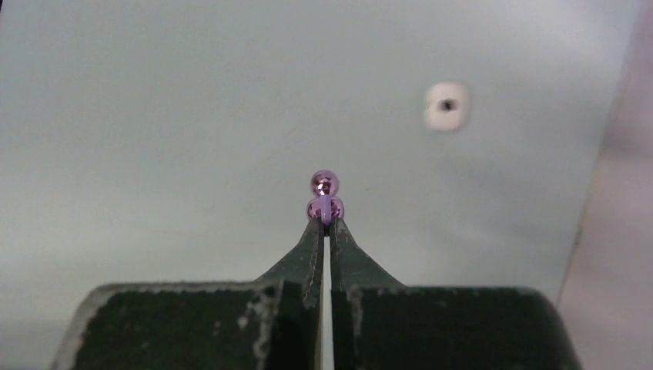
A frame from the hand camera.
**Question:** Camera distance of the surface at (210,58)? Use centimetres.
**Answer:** 30.0 centimetres

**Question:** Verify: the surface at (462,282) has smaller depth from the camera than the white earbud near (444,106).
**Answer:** no

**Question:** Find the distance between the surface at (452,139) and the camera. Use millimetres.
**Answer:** 399 millimetres

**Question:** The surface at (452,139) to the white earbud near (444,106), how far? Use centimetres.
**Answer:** 4.6 centimetres

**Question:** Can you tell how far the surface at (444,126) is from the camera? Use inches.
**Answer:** 14.5 inches

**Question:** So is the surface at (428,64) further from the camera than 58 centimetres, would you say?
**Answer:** no

